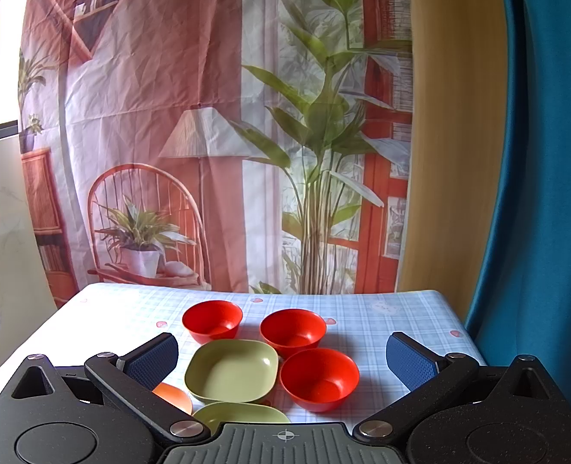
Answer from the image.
Check whether the distance from the camera to the surface at x=206, y=120 exceeds 0.4 meters.
Yes
Depth reading at the surface at x=308, y=45?
Roughly 0.662 meters
Which is at a greater distance from the camera, the surface at x=357, y=349 or the surface at x=372, y=273?
The surface at x=372, y=273
Quick one: depth of the surface at x=128, y=238?
Roughly 0.921 meters
Depth estimate for the surface at x=237, y=79, please.
Roughly 0.712 meters
what is distance of the surface at x=293, y=199 to the camera
Roughly 0.796 meters
How far apart, point to point, are the surface at x=357, y=349 and the surface at x=372, y=273?
Roughly 0.277 meters
